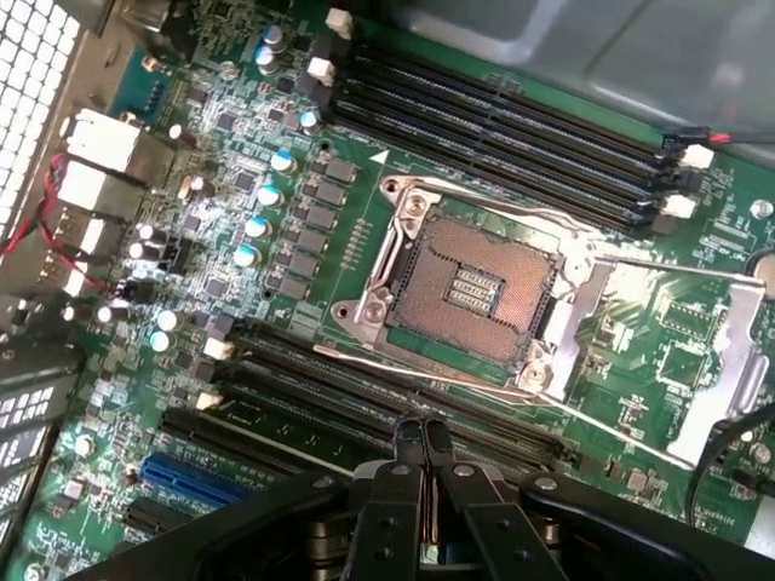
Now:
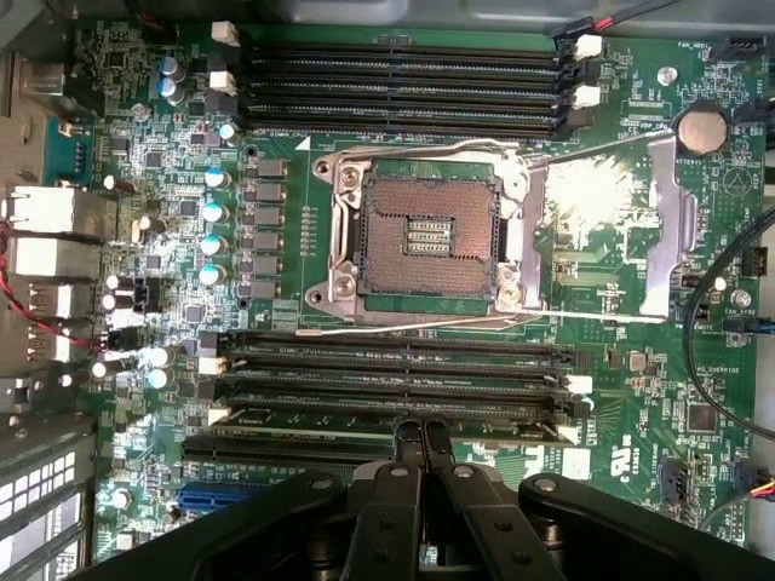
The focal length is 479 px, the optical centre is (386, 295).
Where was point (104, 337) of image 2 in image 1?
[121, 285]
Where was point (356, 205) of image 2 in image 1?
[412, 235]
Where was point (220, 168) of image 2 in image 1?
[289, 153]
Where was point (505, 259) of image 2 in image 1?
[541, 338]
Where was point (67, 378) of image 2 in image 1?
[70, 311]
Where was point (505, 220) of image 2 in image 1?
[554, 300]
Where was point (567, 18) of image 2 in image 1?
[682, 120]
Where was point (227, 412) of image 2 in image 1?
[218, 399]
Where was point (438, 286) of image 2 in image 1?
[467, 342]
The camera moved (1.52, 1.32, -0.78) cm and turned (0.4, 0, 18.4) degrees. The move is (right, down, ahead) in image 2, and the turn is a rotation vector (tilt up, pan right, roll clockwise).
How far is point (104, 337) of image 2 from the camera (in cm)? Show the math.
In image 1: (121, 285)
Lens distortion: small
Without the rotation = (121, 285) rotated by (-0.4, 0, -18.4) degrees = (132, 372)
Parallax in y = 372 − 337 = 35 px
Pixels from centre = 372 − 295 = 77 px
Depth = (focal length × move down − pixels from centre × move ahead) ÷ parallax = (479 × 1.32 − 77 × (-0.78)) ÷ 35 = (632.28 − (-60.06)) ÷ 35 = 692.34 ÷ 35 = 19.8 cm
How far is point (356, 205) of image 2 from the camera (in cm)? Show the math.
In image 1: (412, 235)
Lens distortion: small
Without the rotation = (412, 235) rotated by (-0.4, 0, -18.4) degrees = (392, 233)
Parallax in x = 392 − 356 = 36 px
Pixels from centre = 392 − 386 = 6 px
Depth = (focal length × move right − pixels from centre × move ahead) ÷ parallax = (479 × 1.52 − 6 × (-0.78)) ÷ 36 = (728.08 − (-4.68)) ÷ 36 = 732.76 ÷ 36 = 20.4 cm
